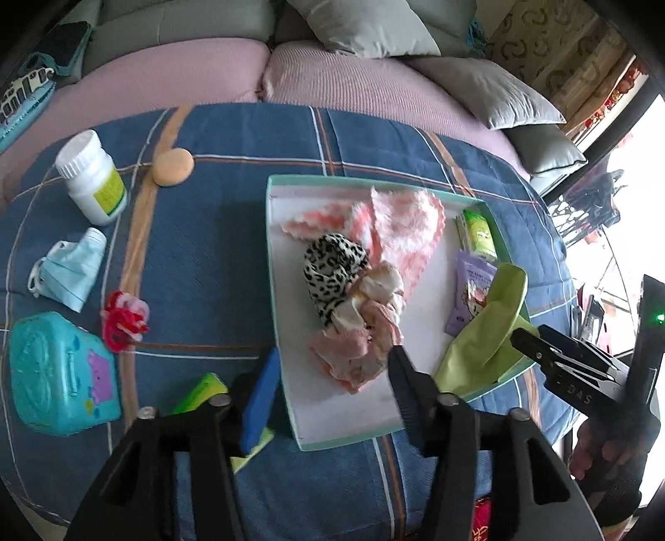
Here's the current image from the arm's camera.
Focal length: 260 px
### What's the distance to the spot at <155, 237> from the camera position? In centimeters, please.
19.9

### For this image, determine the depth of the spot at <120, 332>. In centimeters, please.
14.7

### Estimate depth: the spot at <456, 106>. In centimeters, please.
49.4

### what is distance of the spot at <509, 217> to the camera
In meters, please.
0.345

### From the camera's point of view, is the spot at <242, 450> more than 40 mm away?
Yes

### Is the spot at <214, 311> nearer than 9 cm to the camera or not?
No

